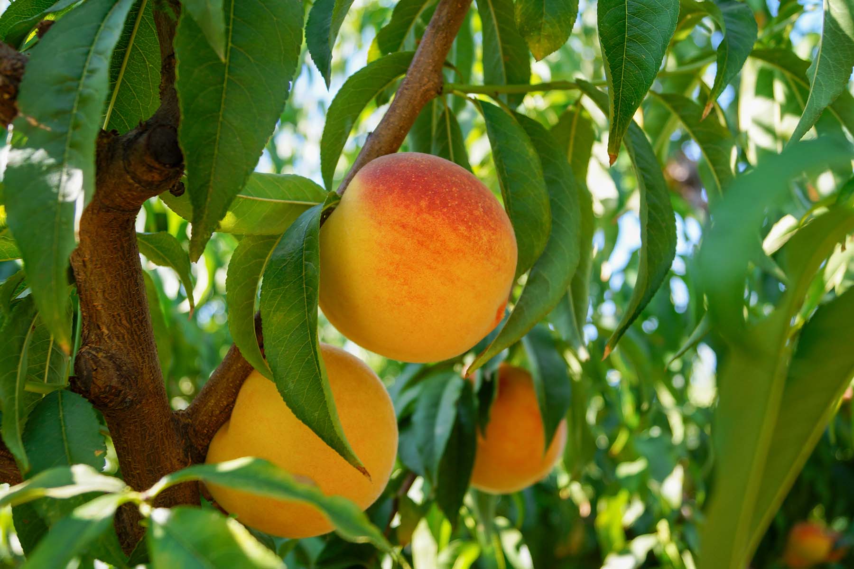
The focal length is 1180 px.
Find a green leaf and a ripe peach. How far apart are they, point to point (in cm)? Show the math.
Green leaf: at (301, 330), depth ~ 39.8 cm
Ripe peach: at (416, 258), depth ~ 42.4 cm
Difference across the image ~ 4.6 cm
Depth difference = 42.4 - 39.8 = 2.6 cm
Straight-line distance = sqrt(difference across the image**2 + depth difference**2) = sqrt(4.6**2 + 2.6**2) = 5.3 cm
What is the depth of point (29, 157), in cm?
33.4
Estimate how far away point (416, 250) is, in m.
0.425
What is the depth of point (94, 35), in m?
0.353
